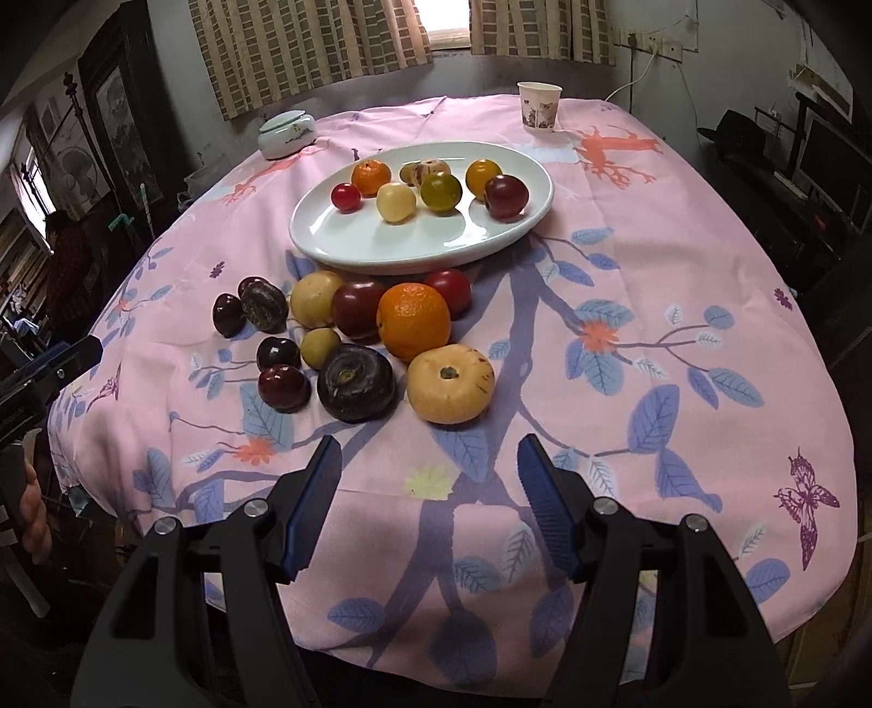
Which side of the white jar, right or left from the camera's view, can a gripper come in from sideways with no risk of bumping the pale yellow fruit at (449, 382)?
Left.
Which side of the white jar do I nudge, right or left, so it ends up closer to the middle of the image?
Left.
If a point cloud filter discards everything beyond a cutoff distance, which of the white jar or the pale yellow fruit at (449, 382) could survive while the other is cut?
The pale yellow fruit.
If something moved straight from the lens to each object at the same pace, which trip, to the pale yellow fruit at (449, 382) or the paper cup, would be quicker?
The pale yellow fruit.
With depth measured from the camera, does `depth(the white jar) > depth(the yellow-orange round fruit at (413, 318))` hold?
Yes.
